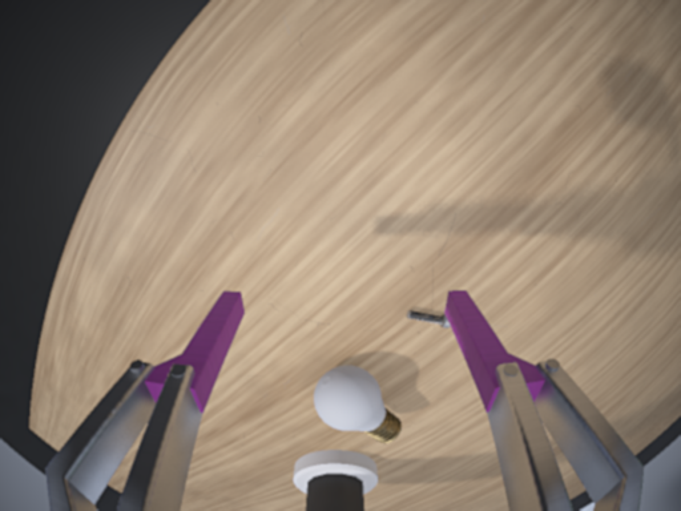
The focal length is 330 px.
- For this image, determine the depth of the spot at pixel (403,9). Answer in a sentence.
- The picture puts the spot at pixel (403,9) at a depth of 141 mm.
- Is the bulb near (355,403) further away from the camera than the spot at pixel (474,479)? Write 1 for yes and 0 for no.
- 0
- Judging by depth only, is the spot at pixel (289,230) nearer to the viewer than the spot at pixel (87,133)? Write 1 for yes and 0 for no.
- 1
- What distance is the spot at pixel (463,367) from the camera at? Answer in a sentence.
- Relative to the camera, the spot at pixel (463,367) sits at a depth of 243 mm.
